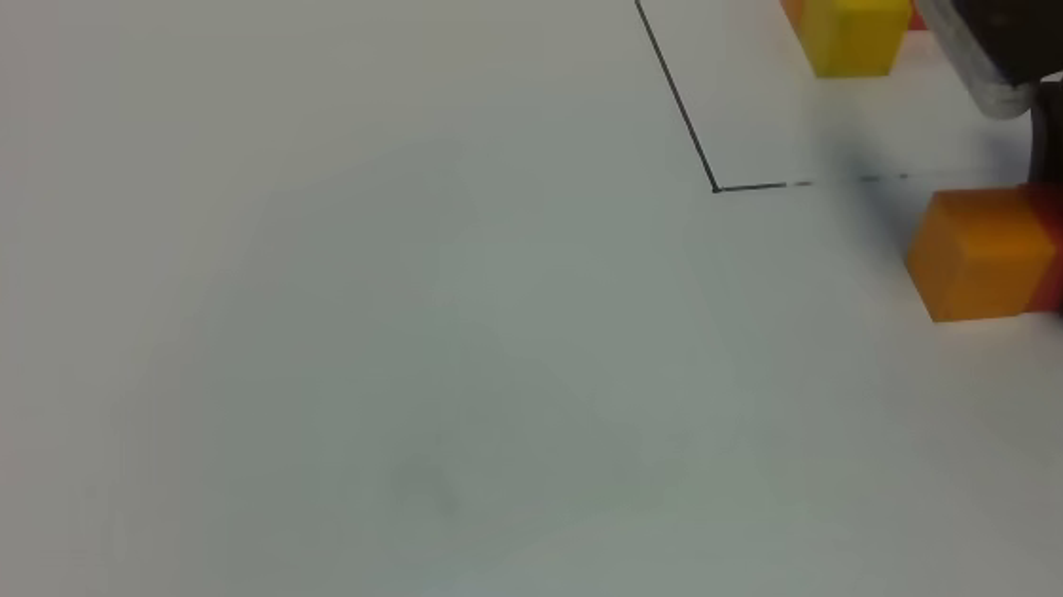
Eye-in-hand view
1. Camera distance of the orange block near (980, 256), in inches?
Roughly 18.3 in.
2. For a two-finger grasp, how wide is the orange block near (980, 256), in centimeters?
Roughly 6.1 cm.
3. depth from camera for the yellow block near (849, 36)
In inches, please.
Roughly 22.5 in.
